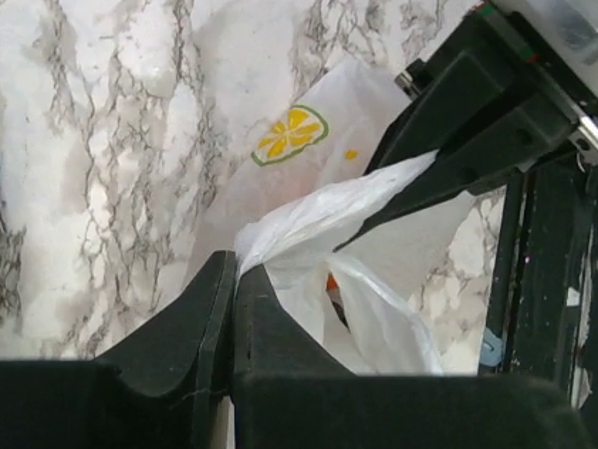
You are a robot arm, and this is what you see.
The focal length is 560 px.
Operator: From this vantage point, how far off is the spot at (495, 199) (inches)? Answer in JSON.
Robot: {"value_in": 19.9}
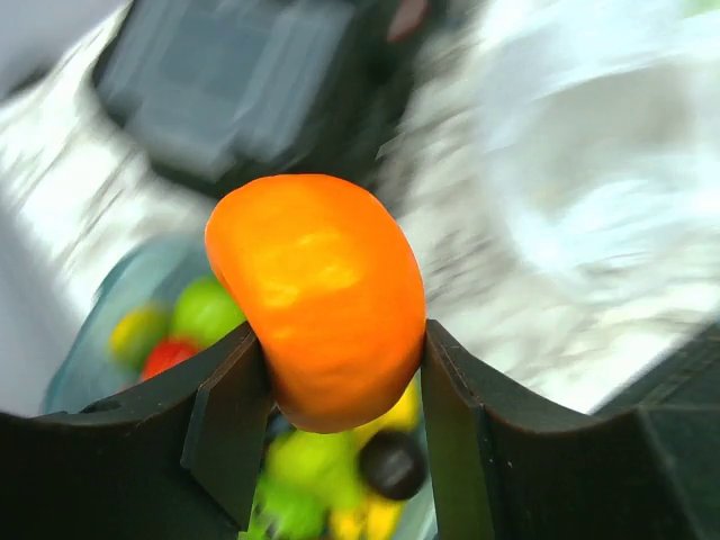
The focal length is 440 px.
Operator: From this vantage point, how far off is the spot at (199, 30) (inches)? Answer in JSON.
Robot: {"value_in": 11.6}
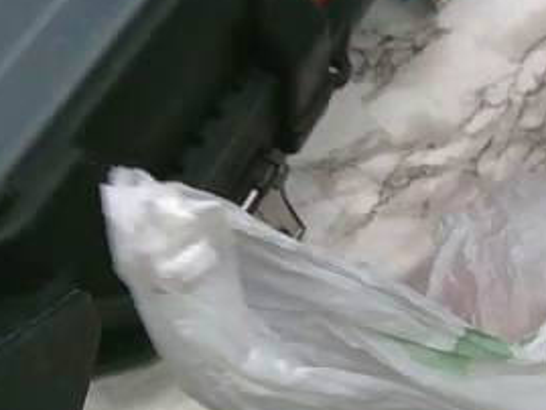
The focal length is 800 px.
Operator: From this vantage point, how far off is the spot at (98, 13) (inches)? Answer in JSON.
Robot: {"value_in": 9.1}
